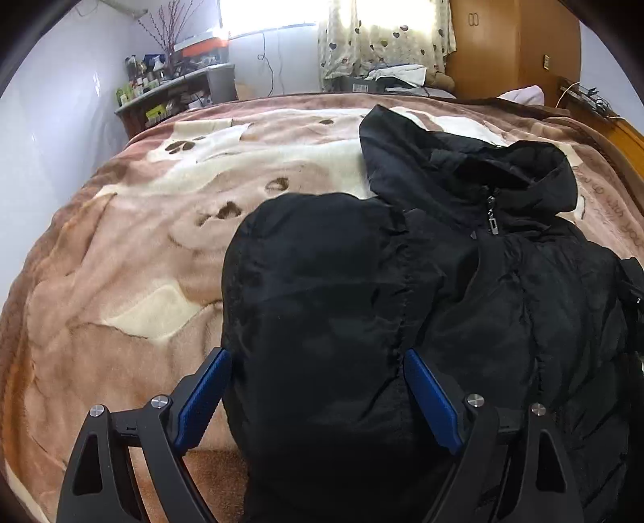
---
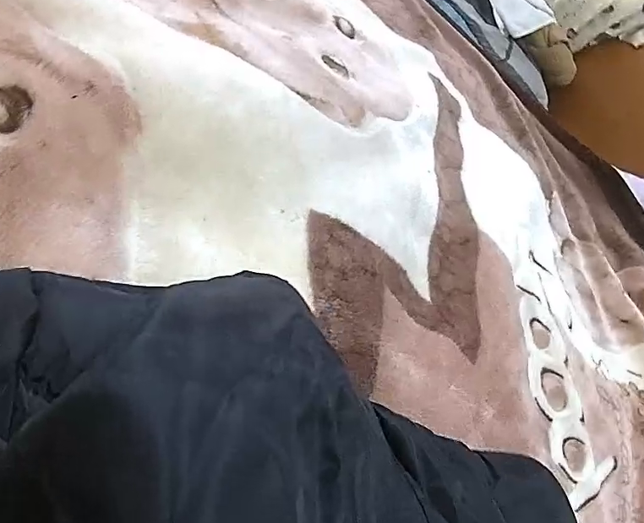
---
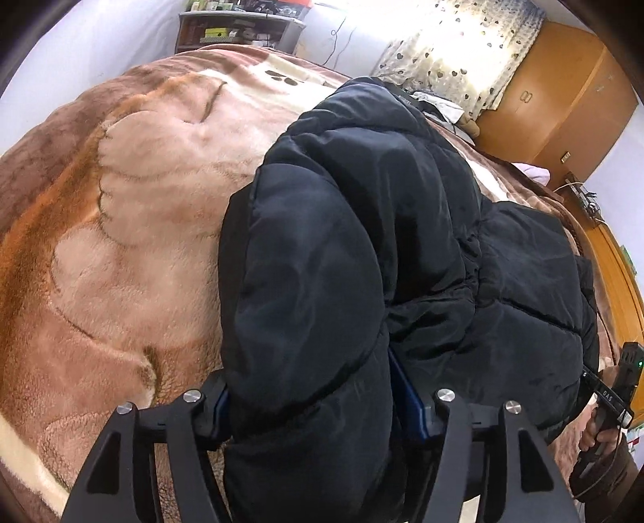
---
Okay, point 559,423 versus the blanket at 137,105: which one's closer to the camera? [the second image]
the blanket at 137,105

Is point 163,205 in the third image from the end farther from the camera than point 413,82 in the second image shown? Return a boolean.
false

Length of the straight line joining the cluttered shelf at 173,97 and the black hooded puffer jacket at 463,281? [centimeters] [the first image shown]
178.7 centimeters

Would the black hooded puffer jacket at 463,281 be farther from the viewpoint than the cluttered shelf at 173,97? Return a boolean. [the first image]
false

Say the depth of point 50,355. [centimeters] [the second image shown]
15.4 centimeters

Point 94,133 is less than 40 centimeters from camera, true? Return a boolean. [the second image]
true

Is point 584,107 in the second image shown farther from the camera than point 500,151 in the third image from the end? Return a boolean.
true

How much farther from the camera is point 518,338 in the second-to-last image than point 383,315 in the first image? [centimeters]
36.3 centimeters

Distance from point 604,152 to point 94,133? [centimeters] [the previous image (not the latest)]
131.8 centimeters

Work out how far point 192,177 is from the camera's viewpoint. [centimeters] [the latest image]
16.0 centimeters

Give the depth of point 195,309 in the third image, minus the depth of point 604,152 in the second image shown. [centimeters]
-109.8 centimeters

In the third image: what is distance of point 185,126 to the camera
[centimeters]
18.5 centimeters

